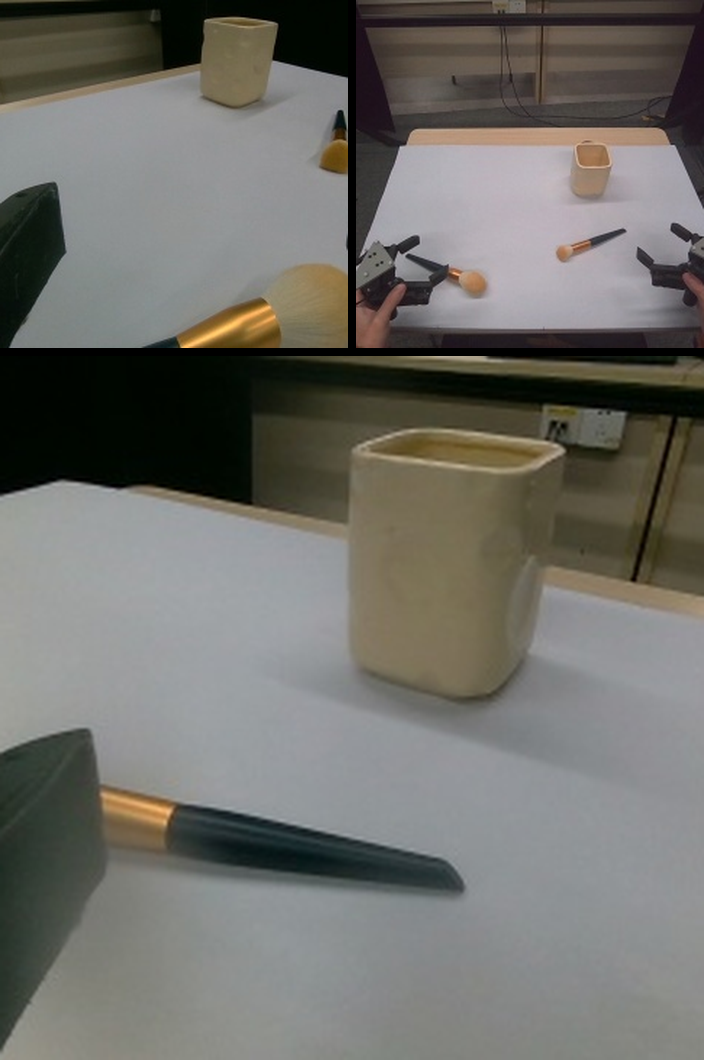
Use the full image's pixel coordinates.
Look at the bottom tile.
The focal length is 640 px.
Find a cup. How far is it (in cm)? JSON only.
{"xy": [452, 562], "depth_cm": 26.5}
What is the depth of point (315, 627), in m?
0.373
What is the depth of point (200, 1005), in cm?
17.1
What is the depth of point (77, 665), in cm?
33.0
